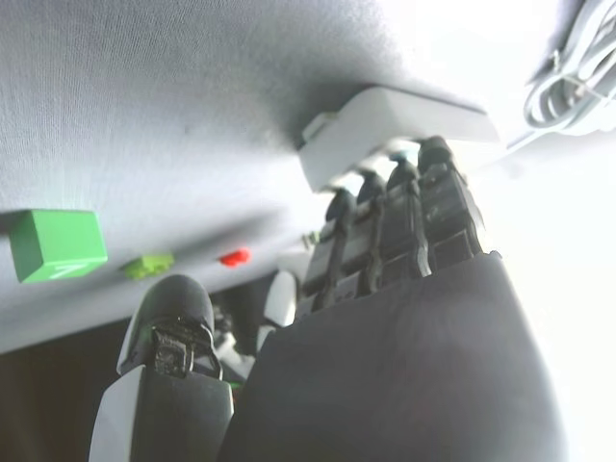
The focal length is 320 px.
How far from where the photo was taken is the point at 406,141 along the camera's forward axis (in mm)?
174

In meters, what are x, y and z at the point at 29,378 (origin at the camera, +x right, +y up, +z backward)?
(-0.523, -0.232, -0.537)

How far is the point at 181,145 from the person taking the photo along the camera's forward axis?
0.517 ft

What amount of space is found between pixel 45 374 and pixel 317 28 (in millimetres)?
733

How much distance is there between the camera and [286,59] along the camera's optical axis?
0.424 ft

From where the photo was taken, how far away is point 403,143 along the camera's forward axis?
0.175m

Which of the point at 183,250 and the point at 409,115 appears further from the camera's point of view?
the point at 183,250

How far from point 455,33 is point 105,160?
0.179 metres

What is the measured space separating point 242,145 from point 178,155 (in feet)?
0.112

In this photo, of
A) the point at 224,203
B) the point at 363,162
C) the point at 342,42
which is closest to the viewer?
the point at 342,42

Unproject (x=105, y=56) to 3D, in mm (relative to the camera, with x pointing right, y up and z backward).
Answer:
(-69, 59, -96)

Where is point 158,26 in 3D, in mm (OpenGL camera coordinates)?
(-51, 66, -94)

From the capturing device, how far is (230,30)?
10.6 centimetres

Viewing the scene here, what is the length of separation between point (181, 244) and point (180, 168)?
0.157 metres

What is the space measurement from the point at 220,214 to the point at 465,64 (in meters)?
0.211

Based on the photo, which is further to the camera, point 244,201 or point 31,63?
point 244,201

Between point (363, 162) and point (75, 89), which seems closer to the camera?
point (75, 89)

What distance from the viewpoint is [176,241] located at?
11.61 inches

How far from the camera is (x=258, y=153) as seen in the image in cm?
19.6

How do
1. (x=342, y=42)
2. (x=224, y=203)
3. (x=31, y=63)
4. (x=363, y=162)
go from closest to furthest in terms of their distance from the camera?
(x=31, y=63) → (x=342, y=42) → (x=363, y=162) → (x=224, y=203)

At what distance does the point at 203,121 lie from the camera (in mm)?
147

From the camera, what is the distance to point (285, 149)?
0.677ft

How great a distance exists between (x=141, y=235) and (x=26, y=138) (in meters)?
0.144
